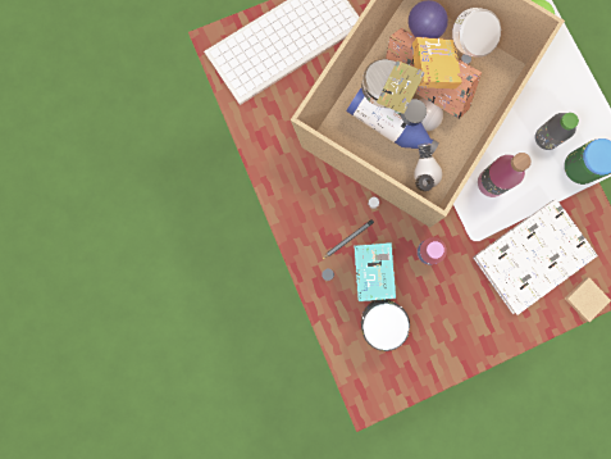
Of point (488, 58) and the jar at (384, 325), the more distant from the viewpoint is point (488, 58).
The estimated depth of the bottle at (432, 250) from the camera is 3.7 ft.
The z-distance from the camera to the ball at (428, 19) is 3.6 ft.
Ranking point (206, 414) and the bulb at (428, 164) by depth, the farther comes out as point (206, 414).
Between point (309, 55) and point (601, 150), the more distant from the lens is point (309, 55).
